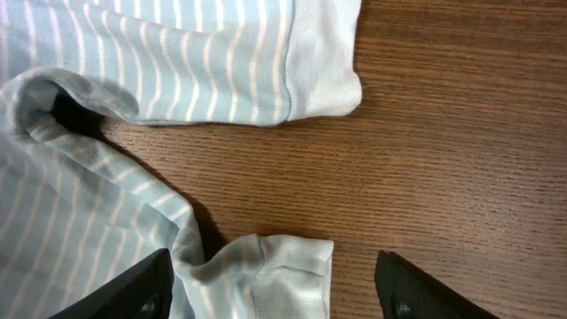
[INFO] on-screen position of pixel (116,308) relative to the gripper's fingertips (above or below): Below
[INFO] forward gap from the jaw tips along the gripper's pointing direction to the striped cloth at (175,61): 7.1 centimetres
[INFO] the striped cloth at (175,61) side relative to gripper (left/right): Left
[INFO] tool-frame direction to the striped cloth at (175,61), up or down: Up
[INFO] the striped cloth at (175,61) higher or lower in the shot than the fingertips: Higher
